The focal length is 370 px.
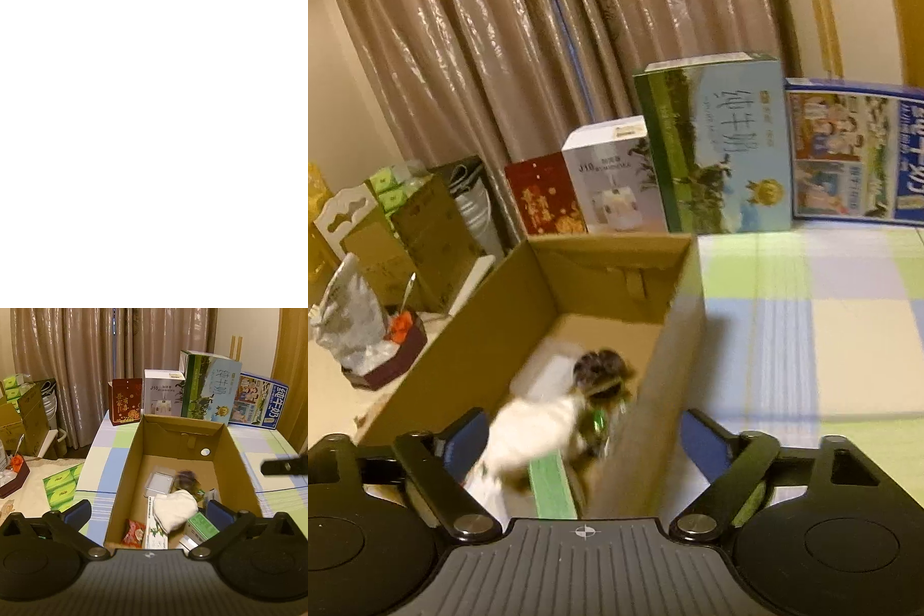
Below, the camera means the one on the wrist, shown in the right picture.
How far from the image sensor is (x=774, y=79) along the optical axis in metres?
0.401

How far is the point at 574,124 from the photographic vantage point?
141.2 cm

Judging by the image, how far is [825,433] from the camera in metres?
0.307

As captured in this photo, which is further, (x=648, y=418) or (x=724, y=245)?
(x=724, y=245)

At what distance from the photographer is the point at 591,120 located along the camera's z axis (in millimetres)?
1355

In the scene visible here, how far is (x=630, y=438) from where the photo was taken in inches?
9.18

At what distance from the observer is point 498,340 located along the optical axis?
1.375ft

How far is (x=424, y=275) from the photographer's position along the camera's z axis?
110.6 cm

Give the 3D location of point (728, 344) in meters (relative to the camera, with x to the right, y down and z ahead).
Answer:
(0.129, 0.042, 0.420)

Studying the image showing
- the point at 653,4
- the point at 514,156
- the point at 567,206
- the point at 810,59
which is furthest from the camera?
the point at 514,156

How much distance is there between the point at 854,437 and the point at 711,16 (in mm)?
1358

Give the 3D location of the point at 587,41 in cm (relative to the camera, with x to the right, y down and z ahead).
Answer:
(-8.3, -96.7, 112.8)

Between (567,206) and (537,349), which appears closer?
(537,349)

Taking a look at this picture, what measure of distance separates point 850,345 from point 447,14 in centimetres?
171.6

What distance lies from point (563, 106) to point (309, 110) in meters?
1.199

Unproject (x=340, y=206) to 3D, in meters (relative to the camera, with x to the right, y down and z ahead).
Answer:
(-1.043, -0.405, 1.148)

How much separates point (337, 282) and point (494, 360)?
0.836 m

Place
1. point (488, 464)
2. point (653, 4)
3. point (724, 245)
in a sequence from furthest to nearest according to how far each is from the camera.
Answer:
point (653, 4)
point (724, 245)
point (488, 464)

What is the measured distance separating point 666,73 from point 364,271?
1.109 m

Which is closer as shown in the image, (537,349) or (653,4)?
(537,349)

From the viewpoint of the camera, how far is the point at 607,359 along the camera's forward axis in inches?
15.65

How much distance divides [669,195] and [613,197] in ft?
0.283

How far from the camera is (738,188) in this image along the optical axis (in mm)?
525
